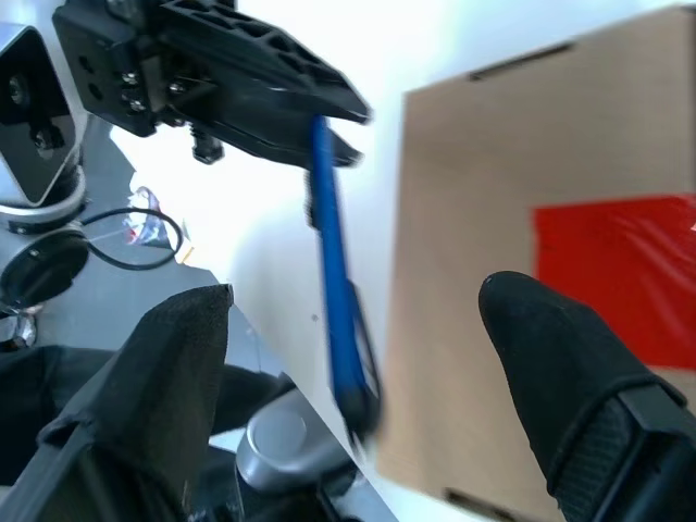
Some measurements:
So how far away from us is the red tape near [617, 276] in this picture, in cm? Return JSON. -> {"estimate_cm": 11.7}
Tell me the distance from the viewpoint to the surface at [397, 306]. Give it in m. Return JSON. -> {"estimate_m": 0.165}
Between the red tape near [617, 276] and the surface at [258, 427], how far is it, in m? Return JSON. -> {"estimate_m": 0.374}
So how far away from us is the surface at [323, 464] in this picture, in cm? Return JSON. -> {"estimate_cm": 40.0}
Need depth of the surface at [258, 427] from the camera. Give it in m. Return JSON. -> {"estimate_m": 0.416}
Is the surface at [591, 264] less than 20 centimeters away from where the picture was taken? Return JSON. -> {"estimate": true}
